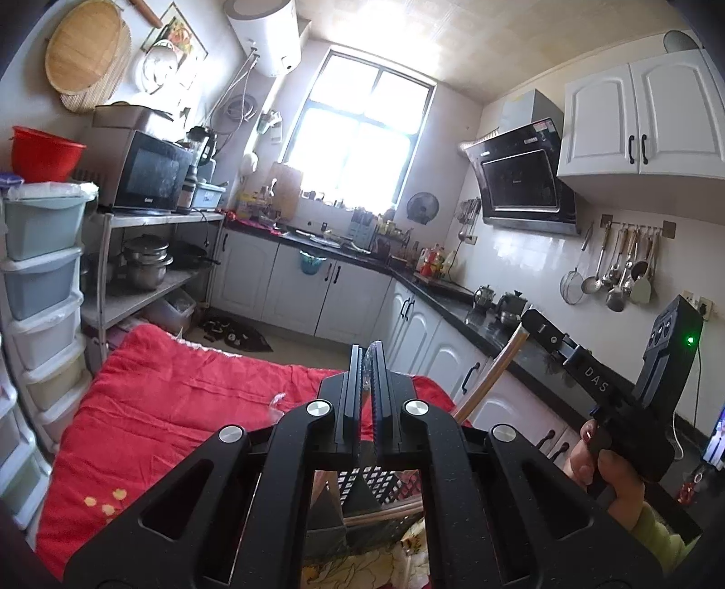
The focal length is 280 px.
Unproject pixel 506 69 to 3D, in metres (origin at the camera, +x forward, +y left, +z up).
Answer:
(1.561, -1.212, 1.842)

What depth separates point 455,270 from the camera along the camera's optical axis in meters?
2.213

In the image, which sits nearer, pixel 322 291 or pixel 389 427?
pixel 389 427

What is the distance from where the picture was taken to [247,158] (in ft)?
6.240

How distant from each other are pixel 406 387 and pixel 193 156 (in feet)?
4.757

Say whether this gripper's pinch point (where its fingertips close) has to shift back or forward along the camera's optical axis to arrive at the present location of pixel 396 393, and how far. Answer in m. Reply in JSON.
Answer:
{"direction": "back", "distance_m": 0.043}

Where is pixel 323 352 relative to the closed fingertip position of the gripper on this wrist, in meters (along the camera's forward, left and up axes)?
(1.872, 0.279, -0.428)

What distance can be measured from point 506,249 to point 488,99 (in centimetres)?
178.1

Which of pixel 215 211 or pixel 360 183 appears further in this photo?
pixel 360 183

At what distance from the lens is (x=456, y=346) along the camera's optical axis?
1029 mm

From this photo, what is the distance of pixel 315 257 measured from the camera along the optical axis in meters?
1.835

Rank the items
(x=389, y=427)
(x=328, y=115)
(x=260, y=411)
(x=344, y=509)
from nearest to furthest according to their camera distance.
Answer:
(x=389, y=427), (x=344, y=509), (x=260, y=411), (x=328, y=115)

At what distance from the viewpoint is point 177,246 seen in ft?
4.954

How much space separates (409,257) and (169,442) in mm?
2270

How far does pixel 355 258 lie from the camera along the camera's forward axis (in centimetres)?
191.9

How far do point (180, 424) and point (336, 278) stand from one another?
162.3 centimetres

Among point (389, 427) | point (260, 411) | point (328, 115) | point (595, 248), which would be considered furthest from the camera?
point (328, 115)

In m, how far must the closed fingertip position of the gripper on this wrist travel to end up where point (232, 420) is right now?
0.390

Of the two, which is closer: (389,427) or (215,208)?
(389,427)

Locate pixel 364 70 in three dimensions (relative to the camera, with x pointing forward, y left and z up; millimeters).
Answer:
(2182, -26, 2188)

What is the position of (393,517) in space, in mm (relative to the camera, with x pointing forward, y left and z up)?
(213, -32, -233)

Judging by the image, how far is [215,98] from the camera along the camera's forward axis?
1.406 meters

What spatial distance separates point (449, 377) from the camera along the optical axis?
3.329 ft

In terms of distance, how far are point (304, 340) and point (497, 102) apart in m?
2.813

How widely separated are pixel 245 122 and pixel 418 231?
5.748 ft

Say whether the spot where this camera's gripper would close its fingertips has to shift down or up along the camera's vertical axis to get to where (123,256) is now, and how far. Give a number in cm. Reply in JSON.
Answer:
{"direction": "up", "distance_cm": 18.1}

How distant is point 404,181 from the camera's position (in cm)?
238.3
